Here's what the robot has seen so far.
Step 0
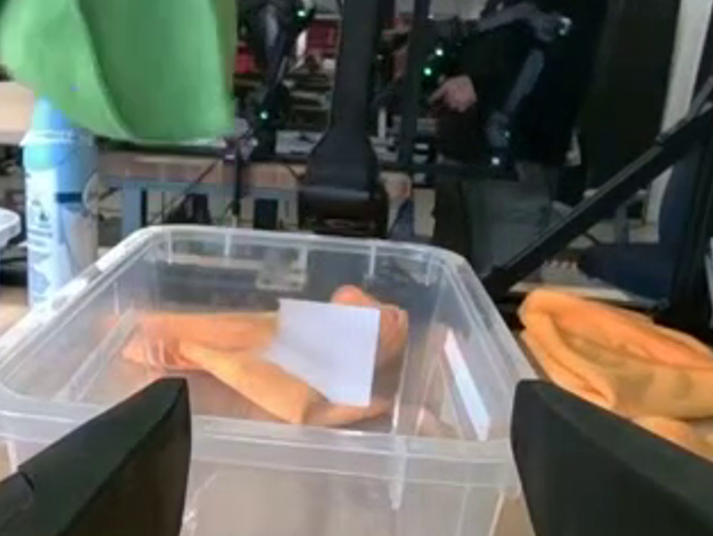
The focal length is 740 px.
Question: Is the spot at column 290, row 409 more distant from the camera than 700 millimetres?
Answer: No.

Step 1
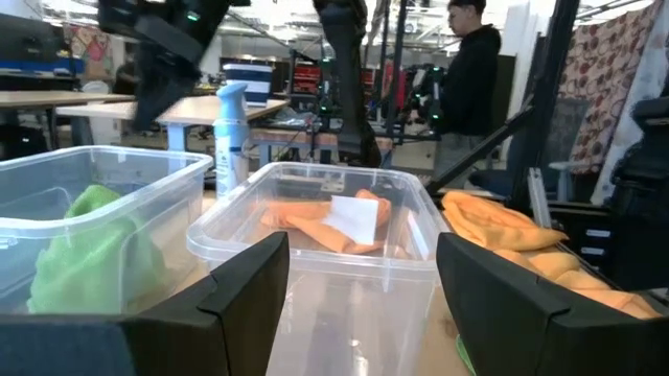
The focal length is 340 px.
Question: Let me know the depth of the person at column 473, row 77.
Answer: 2061 millimetres.

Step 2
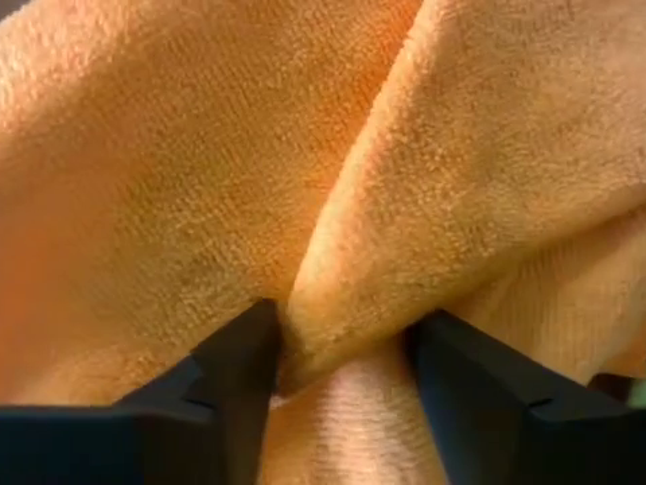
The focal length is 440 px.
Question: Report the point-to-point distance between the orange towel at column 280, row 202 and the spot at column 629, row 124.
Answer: 82 millimetres.

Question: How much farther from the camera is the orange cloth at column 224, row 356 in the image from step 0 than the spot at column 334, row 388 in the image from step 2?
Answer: 313 millimetres.

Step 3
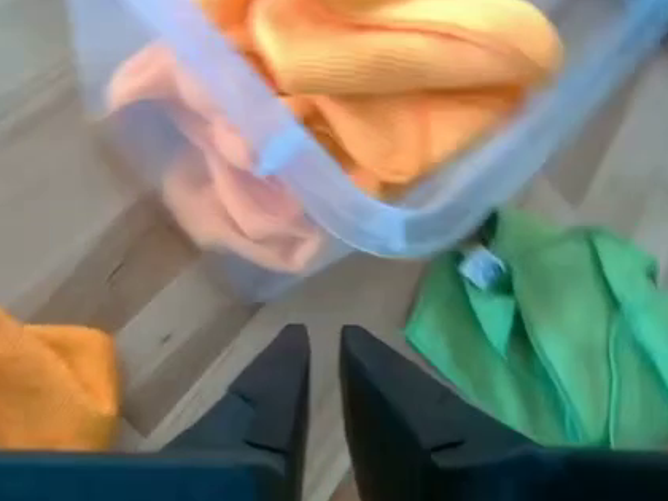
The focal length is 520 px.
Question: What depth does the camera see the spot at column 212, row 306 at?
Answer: 261 millimetres.

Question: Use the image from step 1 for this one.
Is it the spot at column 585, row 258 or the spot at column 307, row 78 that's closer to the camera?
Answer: The spot at column 585, row 258.

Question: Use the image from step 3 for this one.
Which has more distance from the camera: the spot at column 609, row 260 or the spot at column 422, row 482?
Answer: The spot at column 609, row 260.

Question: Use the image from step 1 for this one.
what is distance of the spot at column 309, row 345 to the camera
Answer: 245 millimetres.

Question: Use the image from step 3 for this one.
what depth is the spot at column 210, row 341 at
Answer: 254 millimetres.

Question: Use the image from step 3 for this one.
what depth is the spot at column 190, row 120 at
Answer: 247 millimetres.

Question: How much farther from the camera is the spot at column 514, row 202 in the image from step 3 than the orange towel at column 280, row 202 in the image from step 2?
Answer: 274 millimetres.

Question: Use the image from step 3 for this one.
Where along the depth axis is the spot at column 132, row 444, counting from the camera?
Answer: 223 millimetres.

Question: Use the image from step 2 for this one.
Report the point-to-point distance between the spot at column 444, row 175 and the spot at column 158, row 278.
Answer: 68 millimetres.

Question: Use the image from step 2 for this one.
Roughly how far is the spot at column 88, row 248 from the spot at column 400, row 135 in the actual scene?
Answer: 74 millimetres.

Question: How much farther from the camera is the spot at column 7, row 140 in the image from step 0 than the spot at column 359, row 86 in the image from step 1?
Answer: 861 millimetres.

